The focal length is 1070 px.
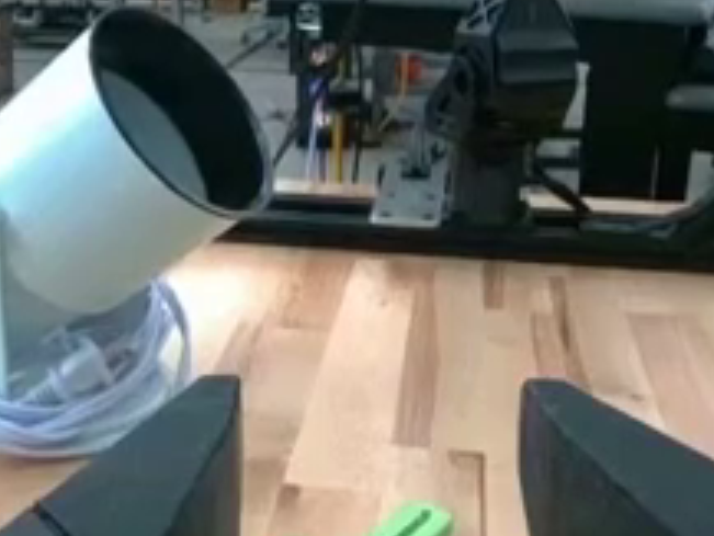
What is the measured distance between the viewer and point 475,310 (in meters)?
0.479

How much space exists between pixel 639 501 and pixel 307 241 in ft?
1.543

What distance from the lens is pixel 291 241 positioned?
0.546 m

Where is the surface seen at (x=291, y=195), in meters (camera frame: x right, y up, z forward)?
(-0.037, 0.040, 0.591)

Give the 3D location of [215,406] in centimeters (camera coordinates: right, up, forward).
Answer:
(-1.3, -1.3, 9.7)

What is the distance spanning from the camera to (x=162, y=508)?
7.5cm

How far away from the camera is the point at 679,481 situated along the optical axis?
83 mm

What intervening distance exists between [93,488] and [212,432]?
0.047 feet

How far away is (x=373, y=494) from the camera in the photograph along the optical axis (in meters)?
0.356

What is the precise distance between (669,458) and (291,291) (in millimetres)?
407

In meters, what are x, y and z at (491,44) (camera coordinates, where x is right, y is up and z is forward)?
(0.074, 0.124, 0.595)

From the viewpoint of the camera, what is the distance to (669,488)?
0.267 feet

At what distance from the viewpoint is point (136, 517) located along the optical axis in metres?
0.073

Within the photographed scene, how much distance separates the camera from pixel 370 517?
34.6 centimetres

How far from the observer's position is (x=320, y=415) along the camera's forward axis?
398 millimetres
